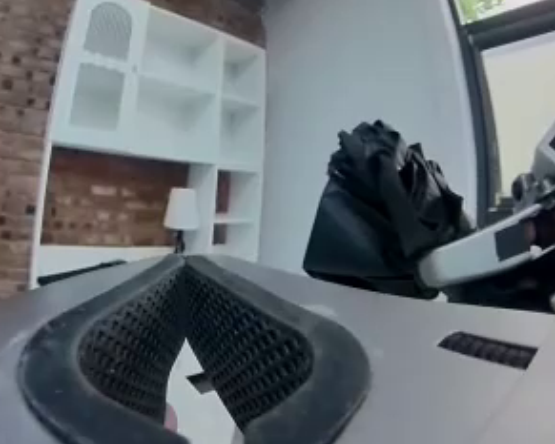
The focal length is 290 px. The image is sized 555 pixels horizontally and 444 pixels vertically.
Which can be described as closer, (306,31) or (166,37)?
(166,37)

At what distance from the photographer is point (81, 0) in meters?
0.649

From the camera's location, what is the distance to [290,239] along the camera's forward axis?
5.828ft

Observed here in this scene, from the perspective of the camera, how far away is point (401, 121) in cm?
129.7

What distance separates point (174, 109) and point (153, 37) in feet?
1.265

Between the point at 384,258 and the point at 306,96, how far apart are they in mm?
1551

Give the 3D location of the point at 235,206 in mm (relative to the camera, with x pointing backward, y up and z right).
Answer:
(-1572, 76, -218)

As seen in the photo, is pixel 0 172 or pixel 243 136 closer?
pixel 0 172

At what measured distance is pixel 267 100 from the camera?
1796 millimetres

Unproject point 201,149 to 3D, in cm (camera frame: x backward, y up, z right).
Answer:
(-127.9, 32.3, -34.1)

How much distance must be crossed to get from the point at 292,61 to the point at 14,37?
5.137 feet

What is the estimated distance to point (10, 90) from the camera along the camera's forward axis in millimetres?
752

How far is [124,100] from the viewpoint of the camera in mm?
873

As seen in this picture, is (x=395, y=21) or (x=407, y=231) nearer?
(x=407, y=231)

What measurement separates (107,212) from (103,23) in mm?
849

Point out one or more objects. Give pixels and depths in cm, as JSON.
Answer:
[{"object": "umbrella", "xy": [384, 199], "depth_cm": 24.5}]

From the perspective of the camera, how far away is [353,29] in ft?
4.428

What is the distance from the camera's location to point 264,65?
1.390 meters
